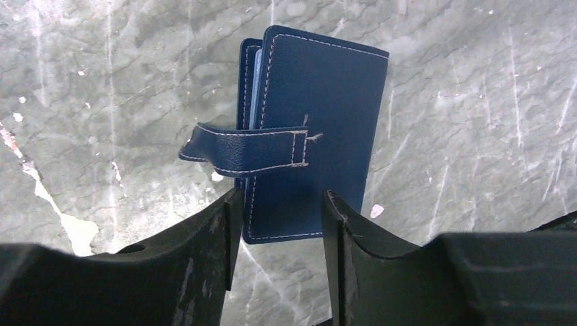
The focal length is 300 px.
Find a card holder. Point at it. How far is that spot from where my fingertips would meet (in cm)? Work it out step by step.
Where the fingertips would meet: at (282, 198), depth ≈ 14.9 cm
Card holder: at (291, 157), depth ≈ 14.0 cm
Forward = object depth - fingertip depth = 14.0 - 14.9 = -0.9 cm
Right of the fingertips ≈ 0.5 cm
Down from the fingertips ≈ -2.0 cm
Total distance = sqrt(forward^2 + right^2 + down^2) = sqrt((-0.9)^2 + 0.5^2 + (-2.0)^2) = 2.2 cm
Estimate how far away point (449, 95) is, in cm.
18.7
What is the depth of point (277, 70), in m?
0.127
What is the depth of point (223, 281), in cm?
11.2
